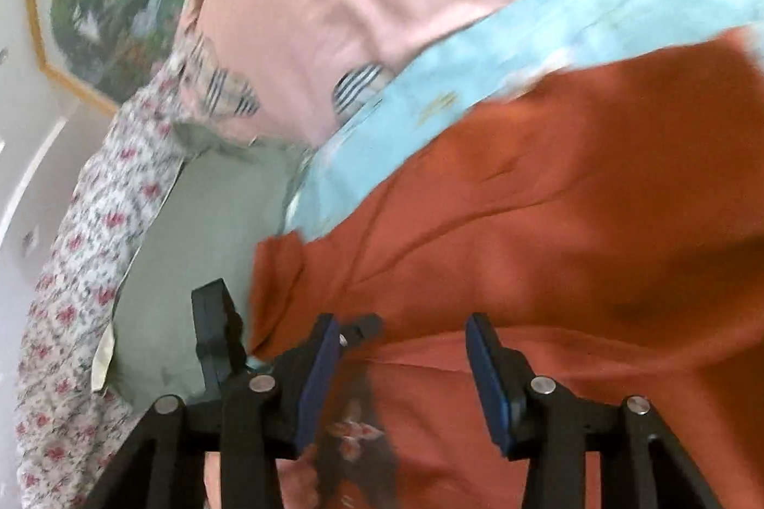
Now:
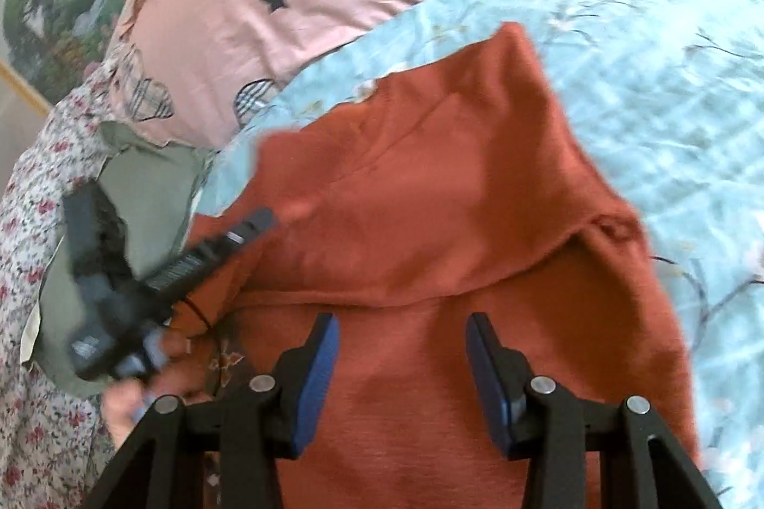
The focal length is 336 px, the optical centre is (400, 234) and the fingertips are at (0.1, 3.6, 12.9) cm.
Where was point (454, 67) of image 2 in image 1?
[654, 74]
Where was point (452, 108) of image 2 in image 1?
[655, 129]
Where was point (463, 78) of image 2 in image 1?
[670, 91]
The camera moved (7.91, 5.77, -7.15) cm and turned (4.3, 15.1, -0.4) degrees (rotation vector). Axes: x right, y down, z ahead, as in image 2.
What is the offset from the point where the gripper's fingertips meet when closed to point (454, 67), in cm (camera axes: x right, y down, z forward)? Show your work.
Match in image 1: (654, 74)
Lens distortion: too large to triangulate
Depth by eye: about 28.7 cm
Right of the camera: about 5.1 cm
Down from the camera: about -15.9 cm
From the fingertips = (right, down, depth) - fingertips = (5.1, -15.9, 28.7) - (0.1, 3.6, 12.9) = (5.0, -19.5, 15.8) cm
Between the fingers? no
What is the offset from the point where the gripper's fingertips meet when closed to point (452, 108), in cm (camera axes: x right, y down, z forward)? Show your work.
Match in image 1: (655, 129)
Lens distortion: too large to triangulate
Depth by eye: about 27.4 cm
Right of the camera: about 4.5 cm
Down from the camera: about -10.9 cm
From the fingertips = (right, down, depth) - fingertips = (4.5, -10.9, 27.4) - (0.1, 3.6, 12.9) = (4.4, -14.5, 14.5) cm
Between the fingers? no
